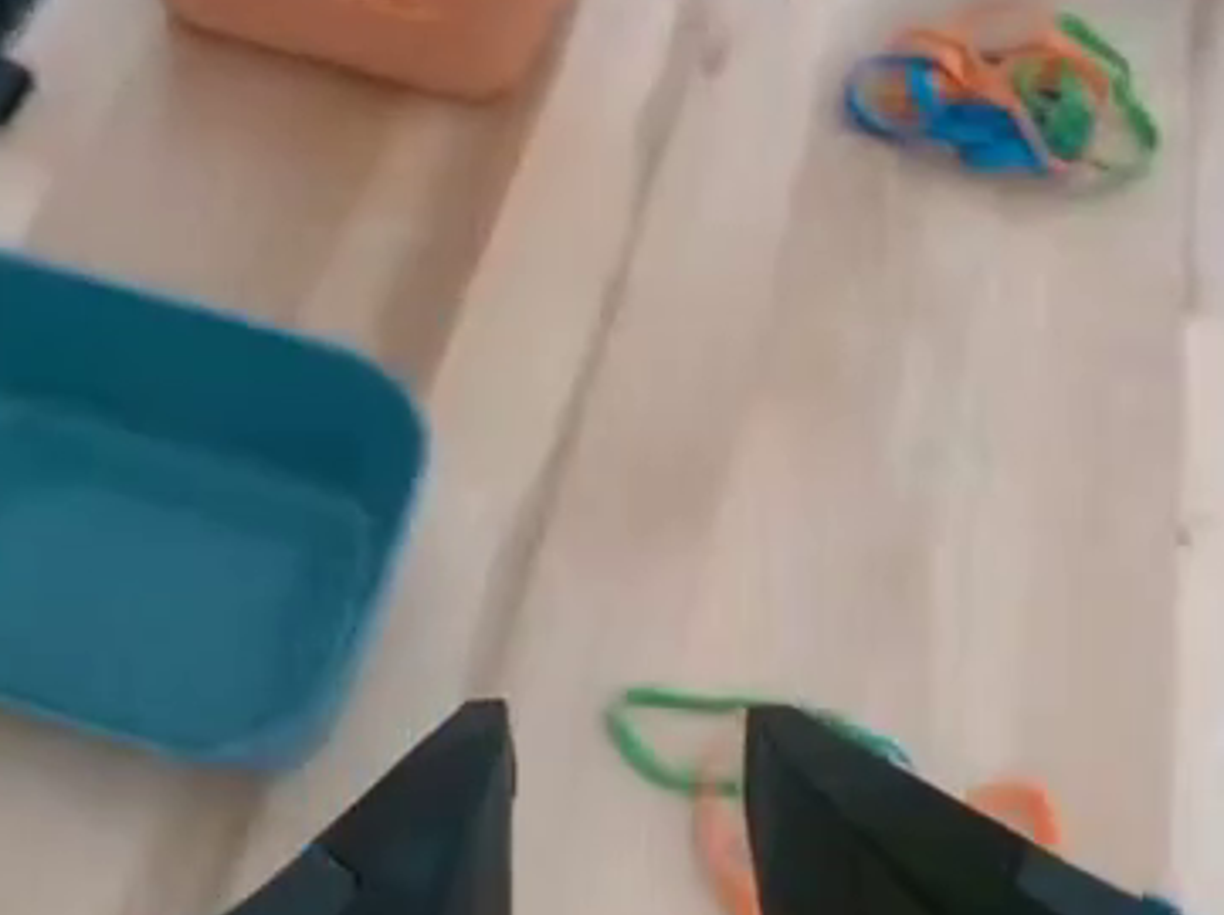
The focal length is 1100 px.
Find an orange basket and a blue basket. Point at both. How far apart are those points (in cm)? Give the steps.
Orange basket: pixel (432, 18), depth ≈ 35.1 cm
Blue basket: pixel (86, 513), depth ≈ 30.4 cm
Gap in the image plane ≈ 18.6 cm
Depth gap = 35.1 - 30.4 = 4.7 cm
Straight-line distance = √(gap in the image plane² + depth gap²) = √(18.6² + 4.7²) = 19.2 cm
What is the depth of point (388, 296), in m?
0.348
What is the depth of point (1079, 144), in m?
0.395
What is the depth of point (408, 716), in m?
0.290
